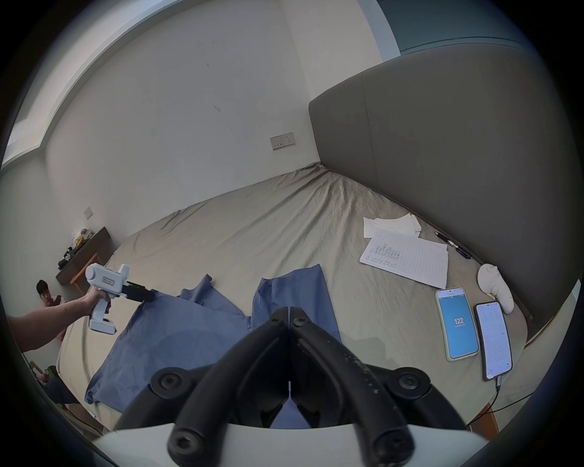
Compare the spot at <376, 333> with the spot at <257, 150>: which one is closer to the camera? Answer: The spot at <376, 333>
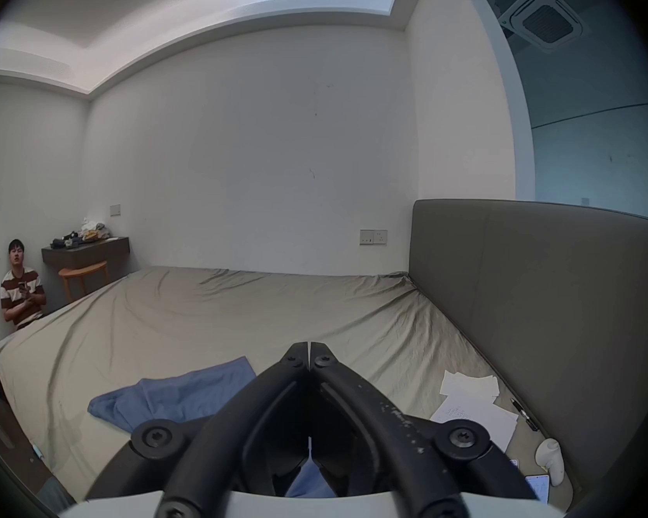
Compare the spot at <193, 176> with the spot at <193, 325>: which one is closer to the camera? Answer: The spot at <193, 325>
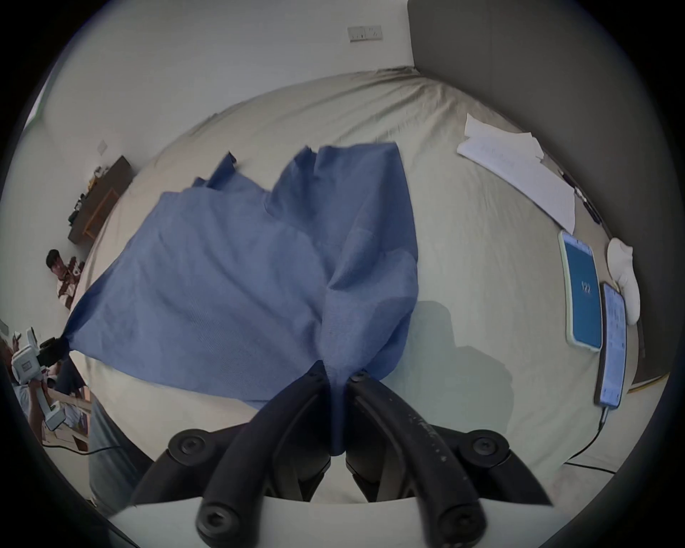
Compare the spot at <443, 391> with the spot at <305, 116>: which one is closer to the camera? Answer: The spot at <443, 391>
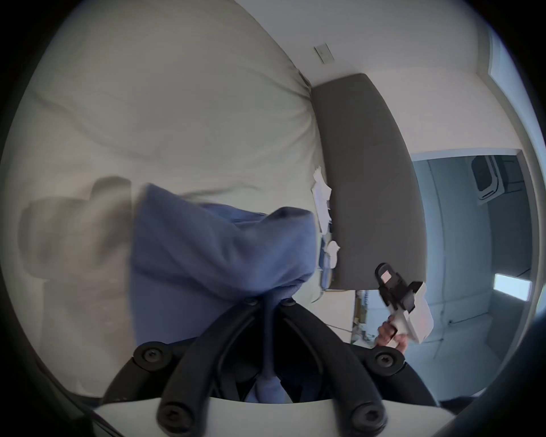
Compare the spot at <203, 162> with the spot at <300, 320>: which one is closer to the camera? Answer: The spot at <300, 320>
